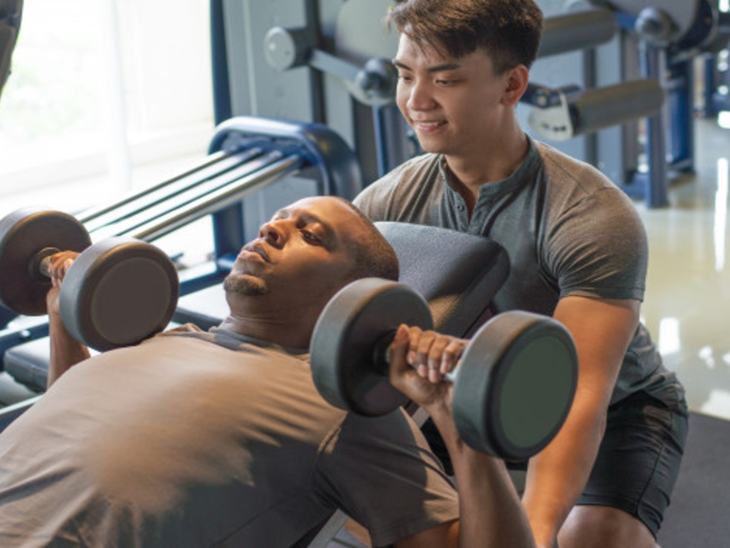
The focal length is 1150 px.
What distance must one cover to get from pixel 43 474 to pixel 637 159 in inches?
171

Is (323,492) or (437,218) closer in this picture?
(323,492)

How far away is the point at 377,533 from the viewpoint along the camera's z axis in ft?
4.47

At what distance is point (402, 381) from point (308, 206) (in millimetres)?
510

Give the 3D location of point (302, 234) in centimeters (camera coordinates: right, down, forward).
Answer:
(-9, -6, 167)

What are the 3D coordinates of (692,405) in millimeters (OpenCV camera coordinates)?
(872, 349, 3057)

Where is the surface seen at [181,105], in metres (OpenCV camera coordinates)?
(-1.07, -0.98, 6.67)

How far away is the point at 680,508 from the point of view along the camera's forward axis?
252cm

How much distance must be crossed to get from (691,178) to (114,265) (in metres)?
4.35

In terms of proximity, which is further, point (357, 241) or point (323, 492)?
point (357, 241)

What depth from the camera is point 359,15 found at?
354 cm

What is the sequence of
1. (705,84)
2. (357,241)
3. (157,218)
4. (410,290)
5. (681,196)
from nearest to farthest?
(410,290) → (357,241) → (157,218) → (681,196) → (705,84)

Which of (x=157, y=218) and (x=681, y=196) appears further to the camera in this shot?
(x=681, y=196)

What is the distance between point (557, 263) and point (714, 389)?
1549 millimetres

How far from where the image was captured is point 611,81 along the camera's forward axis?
4.91 meters

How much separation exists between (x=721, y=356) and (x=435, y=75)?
1.92 m

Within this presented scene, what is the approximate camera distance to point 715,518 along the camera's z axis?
2465 mm

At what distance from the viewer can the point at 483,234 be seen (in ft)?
6.33

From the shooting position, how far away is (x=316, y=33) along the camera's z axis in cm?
370

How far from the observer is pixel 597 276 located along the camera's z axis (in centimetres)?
173

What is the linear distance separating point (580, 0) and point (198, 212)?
6.94ft

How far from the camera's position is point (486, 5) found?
1.79 metres

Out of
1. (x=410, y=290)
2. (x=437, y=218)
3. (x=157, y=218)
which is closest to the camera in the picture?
(x=410, y=290)
